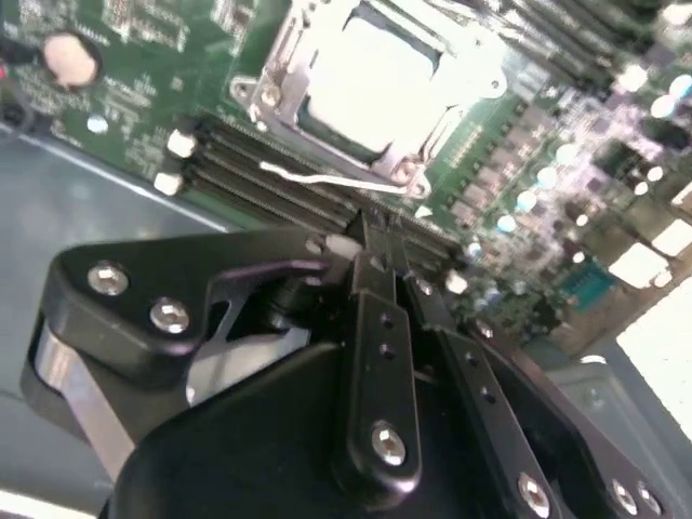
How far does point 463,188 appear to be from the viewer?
20.5 cm

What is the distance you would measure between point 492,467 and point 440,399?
21mm

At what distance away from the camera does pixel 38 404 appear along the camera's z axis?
0.077 metres

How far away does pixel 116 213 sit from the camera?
0.623 ft

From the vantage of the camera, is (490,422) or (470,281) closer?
(490,422)

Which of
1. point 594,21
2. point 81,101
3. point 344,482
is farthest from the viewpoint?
point 81,101

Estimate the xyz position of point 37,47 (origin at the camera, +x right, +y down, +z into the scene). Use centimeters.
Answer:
(-12.9, -8.8, 17.8)

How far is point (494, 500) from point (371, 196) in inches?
6.41

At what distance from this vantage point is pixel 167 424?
5.9 centimetres

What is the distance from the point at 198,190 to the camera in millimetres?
208

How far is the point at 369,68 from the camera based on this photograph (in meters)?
0.173

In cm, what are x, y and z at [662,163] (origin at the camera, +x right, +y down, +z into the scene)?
(14.9, -4.4, 19.9)

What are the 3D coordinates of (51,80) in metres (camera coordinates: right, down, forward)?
(-0.127, -0.077, 0.185)

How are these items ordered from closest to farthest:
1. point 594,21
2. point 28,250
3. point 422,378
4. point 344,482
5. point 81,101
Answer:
point 344,482 → point 422,378 → point 594,21 → point 81,101 → point 28,250

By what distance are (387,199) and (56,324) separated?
0.165 m

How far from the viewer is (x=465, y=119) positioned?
191 millimetres

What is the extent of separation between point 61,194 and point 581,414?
211 millimetres

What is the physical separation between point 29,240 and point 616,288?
0.295 metres

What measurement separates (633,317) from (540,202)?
7.1 cm

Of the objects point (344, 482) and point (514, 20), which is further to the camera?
point (514, 20)

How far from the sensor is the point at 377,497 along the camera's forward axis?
0.058 m

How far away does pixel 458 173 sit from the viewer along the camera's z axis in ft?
0.672

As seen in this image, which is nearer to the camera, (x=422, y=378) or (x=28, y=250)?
(x=422, y=378)
